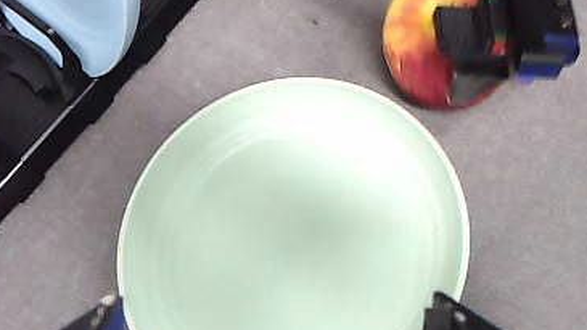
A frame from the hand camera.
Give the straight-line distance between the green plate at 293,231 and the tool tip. Something like 30.2 centimeters.
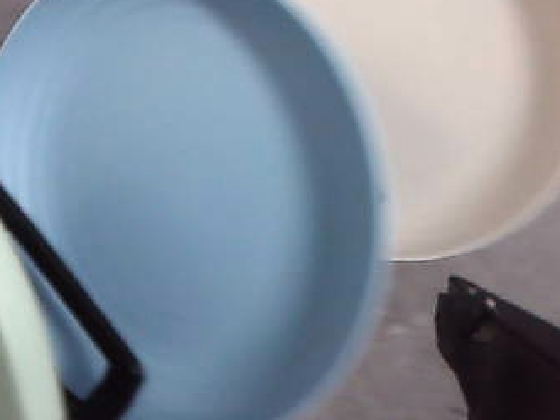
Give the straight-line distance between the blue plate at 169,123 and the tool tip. Something like 21.5 centimeters.
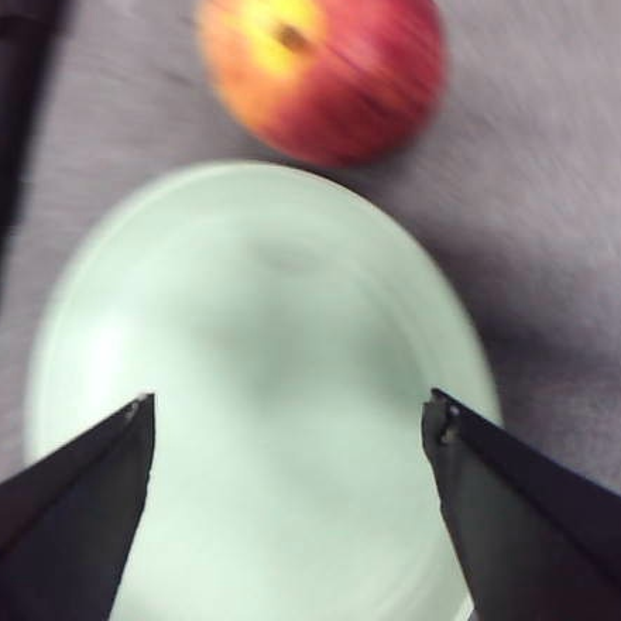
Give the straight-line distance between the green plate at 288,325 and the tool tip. Something like 11.7 centimeters.
